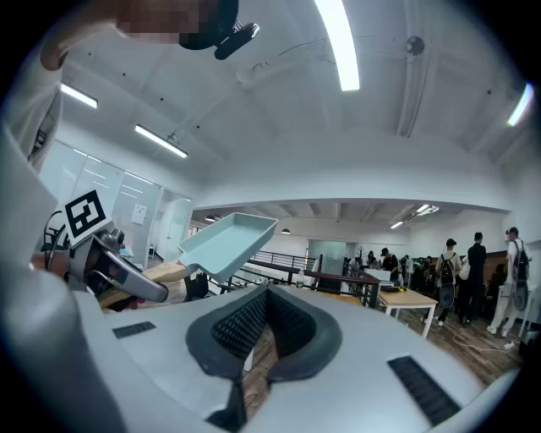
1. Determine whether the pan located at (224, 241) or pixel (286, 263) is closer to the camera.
The pan located at (224, 241) is the nearer one.
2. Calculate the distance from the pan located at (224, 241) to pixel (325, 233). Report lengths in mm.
Roughly 7036 millimetres in a straight line.
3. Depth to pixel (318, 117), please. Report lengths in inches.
Roughly 79 inches from the viewpoint.
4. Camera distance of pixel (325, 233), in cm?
658 centimetres from the camera.
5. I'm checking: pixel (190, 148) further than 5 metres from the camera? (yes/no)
no
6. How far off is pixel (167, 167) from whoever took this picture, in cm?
I'd estimate 279 centimetres.
